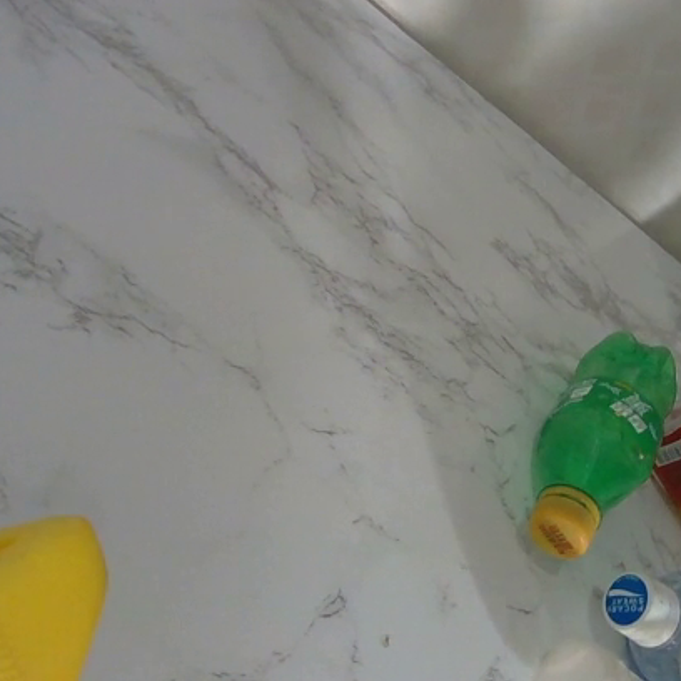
To bring the green plastic bottle at pixel x=598, y=441 within the gripper's grasp, should the gripper travel toward the camera image's right side?
yes
If only the left half of the picture were kept, would the green plastic bottle at pixel x=598, y=441 be cropped out?
yes
